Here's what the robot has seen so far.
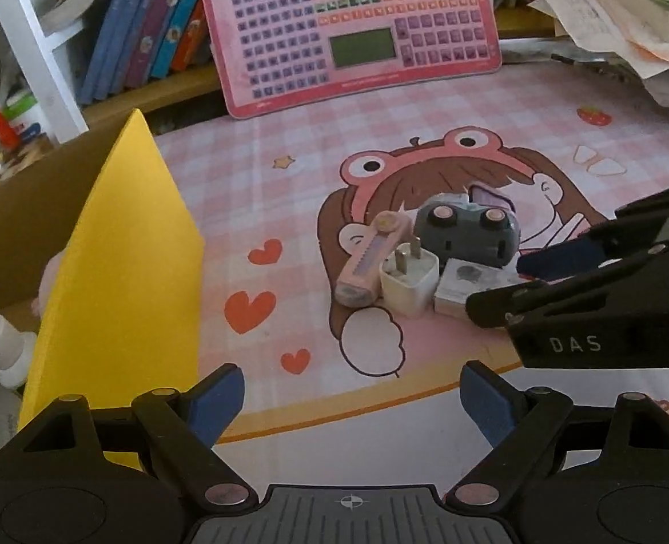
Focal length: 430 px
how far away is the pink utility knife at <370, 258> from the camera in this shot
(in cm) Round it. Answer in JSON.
{"estimate_cm": 25}

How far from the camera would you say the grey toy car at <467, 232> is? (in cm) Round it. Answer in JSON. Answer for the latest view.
{"estimate_cm": 22}

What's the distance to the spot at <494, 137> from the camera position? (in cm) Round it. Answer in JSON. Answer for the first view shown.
{"estimate_cm": 34}

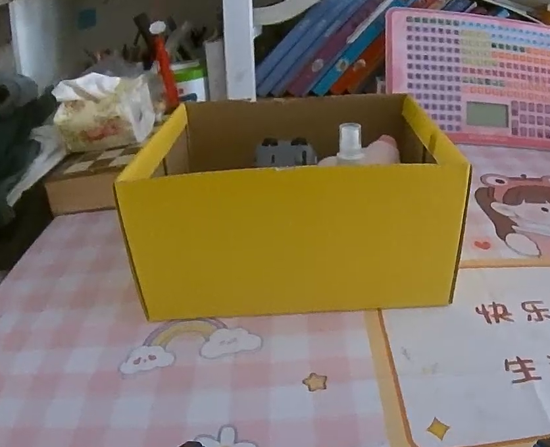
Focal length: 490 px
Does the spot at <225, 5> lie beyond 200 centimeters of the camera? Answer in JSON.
{"estimate": false}

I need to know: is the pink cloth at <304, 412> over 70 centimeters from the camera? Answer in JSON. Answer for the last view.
{"estimate": false}

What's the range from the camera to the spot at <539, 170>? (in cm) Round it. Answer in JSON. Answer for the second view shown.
{"estimate_cm": 62}

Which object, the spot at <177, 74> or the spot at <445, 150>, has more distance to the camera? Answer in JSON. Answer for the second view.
{"estimate": "spot at <177, 74>"}

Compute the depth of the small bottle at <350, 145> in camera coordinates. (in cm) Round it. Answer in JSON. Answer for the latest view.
{"estimate_cm": 38}

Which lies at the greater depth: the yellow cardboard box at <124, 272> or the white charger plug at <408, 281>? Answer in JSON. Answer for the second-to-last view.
{"estimate": "white charger plug"}

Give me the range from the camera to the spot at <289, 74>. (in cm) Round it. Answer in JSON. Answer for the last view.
{"estimate_cm": 80}

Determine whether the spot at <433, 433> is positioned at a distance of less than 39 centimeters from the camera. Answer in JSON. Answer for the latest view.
{"estimate": true}

